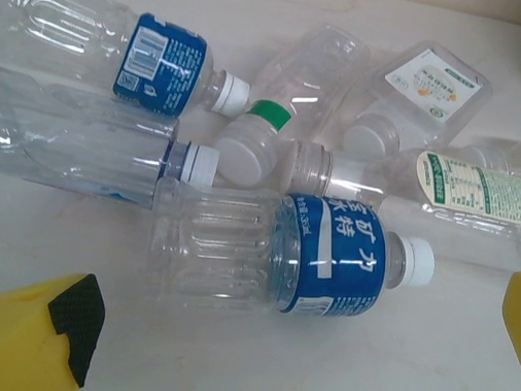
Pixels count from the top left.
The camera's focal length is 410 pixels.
> Sliding the blue-labelled bottle at pixel column 55, row 135 straight sideways out of the frame, which way is the shorter trip, right or left?
left
> If the left half of the photo were blacked out, could you still see the blue-labelled bottle at pixel column 55, row 135?
no
